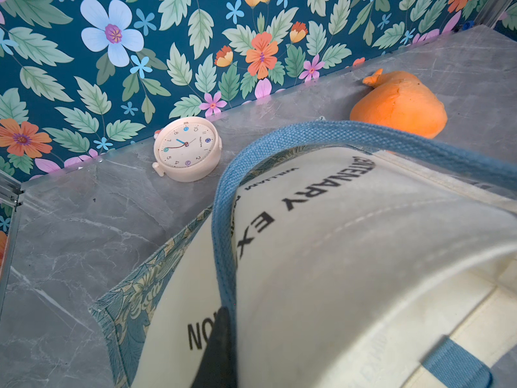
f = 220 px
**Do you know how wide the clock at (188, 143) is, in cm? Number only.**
13.0

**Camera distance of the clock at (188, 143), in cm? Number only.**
41.7

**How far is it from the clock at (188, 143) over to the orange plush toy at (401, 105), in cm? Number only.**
35.4

